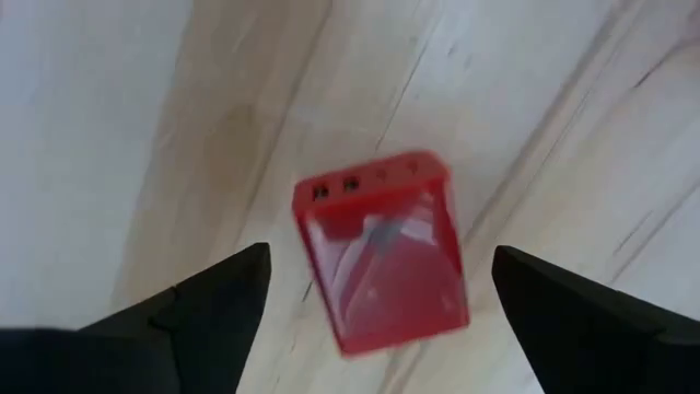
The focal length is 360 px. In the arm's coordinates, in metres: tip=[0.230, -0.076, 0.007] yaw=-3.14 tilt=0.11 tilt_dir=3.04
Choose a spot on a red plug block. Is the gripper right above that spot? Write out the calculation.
Red plug block: at (373, 208)
Spot straight below the gripper: (385, 259)
Offset right in the image ≈ -0.004 m
Offset up in the image ≈ 0.018 m
Image right, in the arm's axes = (cos(yaw), sin(yaw)) = (cos(-3.14), sin(-3.14)) = (-1.000, -0.002)
Image up, in the arm's axes = (-sin(yaw), cos(yaw)) = (0.002, -1.000)
Move = offset right × image right + offset up × image up = -0.004 × (-1.000, -0.002) + 0.018 × (0.002, -1.000) = (0.004, -0.018) m
New position = tip + move = (0.230, -0.076) + (0.004, -0.018) = (0.234, -0.094) m
Distance to move = √(0.004² + (-0.018)²) = 0.018 m
Lined up (within 0.02 m)? 0.018 < 0.02, so yes
